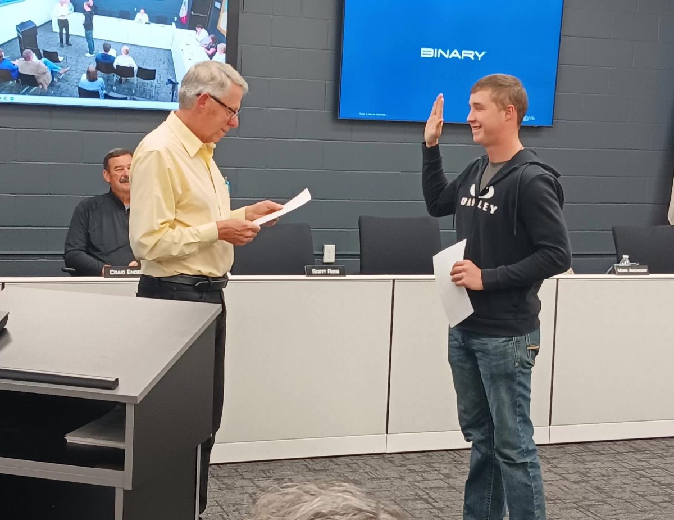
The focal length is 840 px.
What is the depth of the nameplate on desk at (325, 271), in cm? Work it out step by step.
Edges: (304, 271), (345, 270)
Physical size ≈ 16.2 cm
Size in pixels = √((345 - 304)² + (271 - 270)²) = 41 px
Depth = focal length · physical size / size in pixels = 840 · 16.2 / 41 = 331.9 cm
